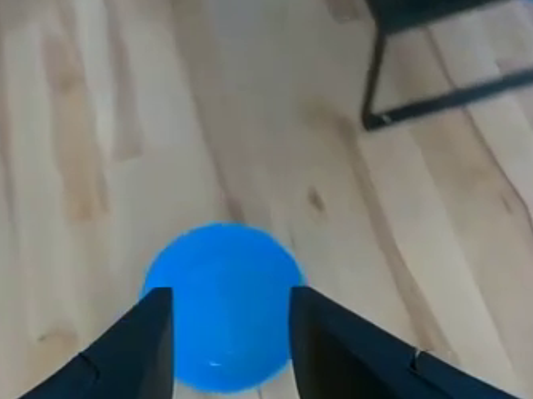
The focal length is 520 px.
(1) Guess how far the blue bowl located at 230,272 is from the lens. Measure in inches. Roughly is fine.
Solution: about 16 inches
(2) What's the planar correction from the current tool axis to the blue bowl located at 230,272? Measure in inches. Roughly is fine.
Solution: 1 inch to the right; 5 inches down
